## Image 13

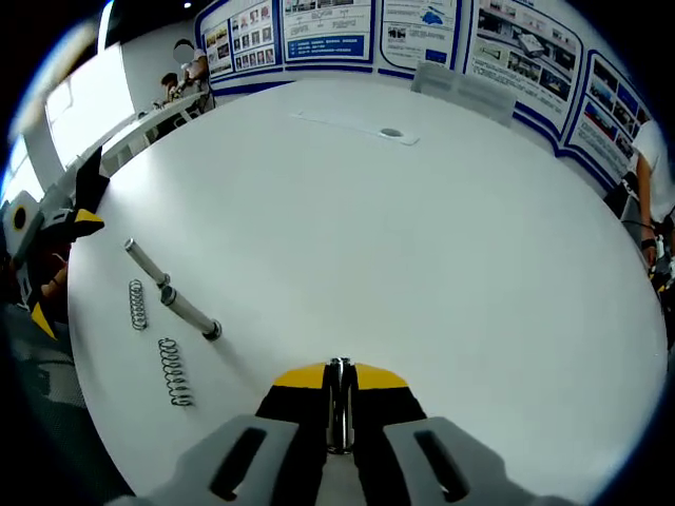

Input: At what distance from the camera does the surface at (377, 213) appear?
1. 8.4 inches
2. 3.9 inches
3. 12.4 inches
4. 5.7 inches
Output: 1
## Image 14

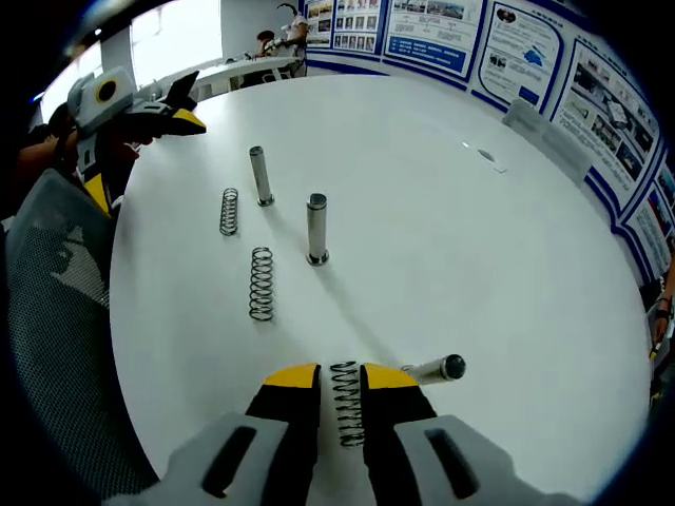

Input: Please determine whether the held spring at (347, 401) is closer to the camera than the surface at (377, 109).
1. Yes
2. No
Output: 1
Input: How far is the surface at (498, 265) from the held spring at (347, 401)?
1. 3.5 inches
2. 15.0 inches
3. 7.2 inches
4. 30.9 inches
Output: 3
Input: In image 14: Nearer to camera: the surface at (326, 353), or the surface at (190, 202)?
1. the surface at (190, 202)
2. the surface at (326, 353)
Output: 2
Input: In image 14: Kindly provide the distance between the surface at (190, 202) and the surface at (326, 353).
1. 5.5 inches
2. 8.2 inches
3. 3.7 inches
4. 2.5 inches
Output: 2
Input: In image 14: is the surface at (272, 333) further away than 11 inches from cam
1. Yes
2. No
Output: 2
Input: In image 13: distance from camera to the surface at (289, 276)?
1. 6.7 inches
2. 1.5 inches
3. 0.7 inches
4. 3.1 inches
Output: 1
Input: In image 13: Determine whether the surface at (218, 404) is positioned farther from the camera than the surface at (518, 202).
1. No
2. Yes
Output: 1
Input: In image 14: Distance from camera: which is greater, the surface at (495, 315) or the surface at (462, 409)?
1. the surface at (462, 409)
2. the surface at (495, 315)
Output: 2
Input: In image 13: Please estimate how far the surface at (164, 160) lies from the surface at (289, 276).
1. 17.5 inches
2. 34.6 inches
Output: 1
